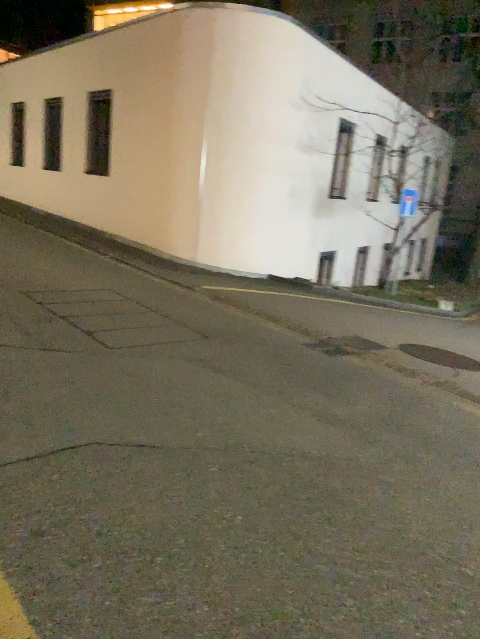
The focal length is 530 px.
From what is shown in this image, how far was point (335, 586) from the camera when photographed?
2279 millimetres

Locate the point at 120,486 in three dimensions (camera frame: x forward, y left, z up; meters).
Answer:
(2.77, 0.62, -0.91)

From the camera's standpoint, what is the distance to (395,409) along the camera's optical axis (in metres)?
4.38

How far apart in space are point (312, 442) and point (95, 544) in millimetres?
1720

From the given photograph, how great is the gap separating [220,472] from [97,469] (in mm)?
685

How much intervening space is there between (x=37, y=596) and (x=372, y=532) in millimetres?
1600

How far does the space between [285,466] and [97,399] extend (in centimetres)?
142

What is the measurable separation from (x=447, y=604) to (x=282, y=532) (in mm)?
774

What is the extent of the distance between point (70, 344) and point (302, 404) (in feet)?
6.99

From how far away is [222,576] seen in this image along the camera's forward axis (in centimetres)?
224

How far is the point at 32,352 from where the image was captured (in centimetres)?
443

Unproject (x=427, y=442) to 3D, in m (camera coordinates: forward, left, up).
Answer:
(3.85, -1.37, -0.94)

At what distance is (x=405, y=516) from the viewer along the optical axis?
288 centimetres

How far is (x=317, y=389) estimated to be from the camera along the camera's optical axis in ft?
15.1

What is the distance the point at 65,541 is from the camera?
2.31m

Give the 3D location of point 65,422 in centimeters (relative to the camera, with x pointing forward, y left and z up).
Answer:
(336, 110, -69)

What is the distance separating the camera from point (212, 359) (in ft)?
16.2

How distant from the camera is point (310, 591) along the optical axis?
2229 mm
